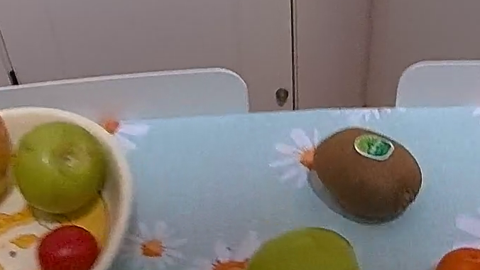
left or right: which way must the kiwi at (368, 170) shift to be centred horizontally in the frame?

left

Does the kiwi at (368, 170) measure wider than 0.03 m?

yes

